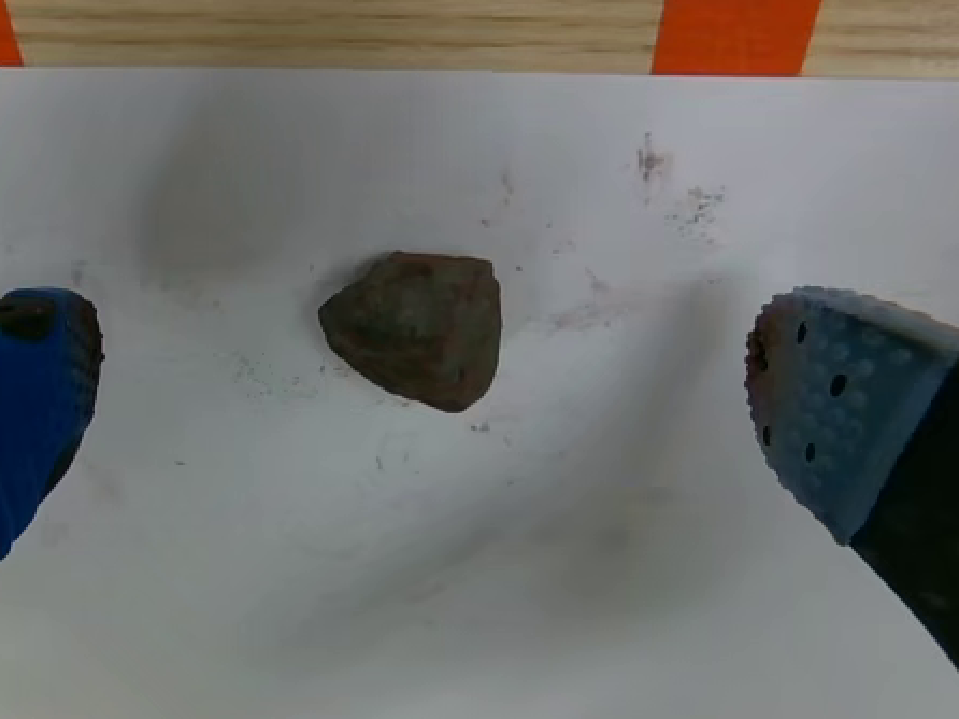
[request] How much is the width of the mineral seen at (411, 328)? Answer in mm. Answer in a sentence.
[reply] The true width of the mineral seen at (411, 328) is 26 millimetres.
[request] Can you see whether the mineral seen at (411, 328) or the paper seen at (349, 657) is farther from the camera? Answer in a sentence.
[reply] When the mineral seen at (411, 328) and the paper seen at (349, 657) are compared by camera distance, the farther is the paper.
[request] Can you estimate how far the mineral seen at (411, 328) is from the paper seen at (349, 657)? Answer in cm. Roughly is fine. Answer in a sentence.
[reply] The real-world distance between the paper seen at (349, 657) and the mineral seen at (411, 328) is approximately 9 centimetres.
